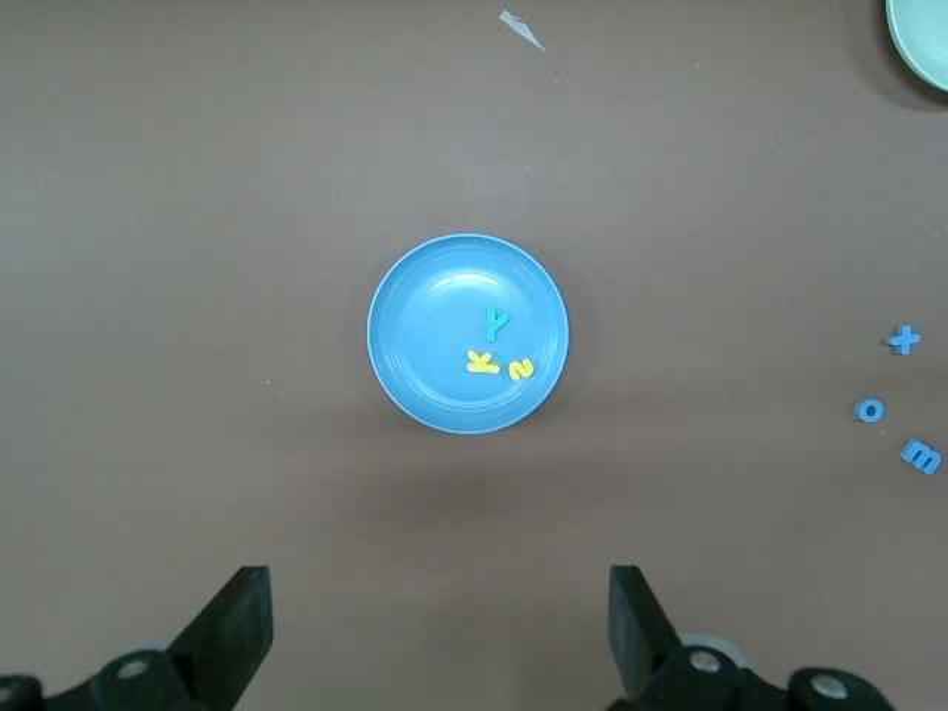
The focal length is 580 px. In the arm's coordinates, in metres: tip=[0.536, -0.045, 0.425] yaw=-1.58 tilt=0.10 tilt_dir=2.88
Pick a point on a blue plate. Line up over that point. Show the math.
Blue plate: at (468, 329)
Going straight down, the gripper lands at: (478, 348)
Offset right in the picture ≈ -0.009 m
Offset up in the picture ≈ 0.019 m
Picture right, in the arm's axes = (cos(yaw), sin(yaw)) = (cos(-1.58), sin(-1.58)) = (-0.009, -1.000)
Picture up, in the arm's axes = (-sin(yaw), cos(yaw)) = (1.000, -0.009)
Move = offset right × picture right + offset up × picture up = -0.009 × (-0.009, -1.000) + 0.019 × (1.000, -0.009) = (0.019, 0.009) m
New position = tip + move = (0.536, -0.045) + (0.019, 0.009) = (0.555, -0.036) m
Distance to move = √(0.019² + 0.009²) = 0.021 m
Already lined up (within 0.02 m)? 0.021 ≥ 0.02, so no
